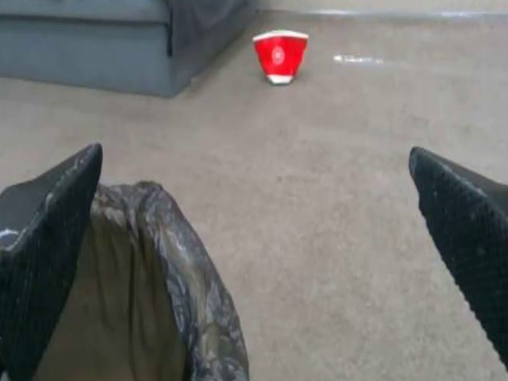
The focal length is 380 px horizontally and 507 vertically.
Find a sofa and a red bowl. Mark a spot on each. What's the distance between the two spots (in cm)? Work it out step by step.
Sofa: pixel (76, 24), depth ≈ 108.4 cm
Red bowl: pixel (281, 55), depth ≈ 103.8 cm
Gap across the image ≈ 59.0 cm
Depth gap = 108.4 - 103.8 = 4.6 cm
Straight-line distance = sqrt(gap across the image^2 + depth gap^2) = sqrt(59.0^2 + 4.6^2) = 59.2 cm
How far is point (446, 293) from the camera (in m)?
0.515
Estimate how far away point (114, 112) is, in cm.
103.8
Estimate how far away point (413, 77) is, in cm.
102.2
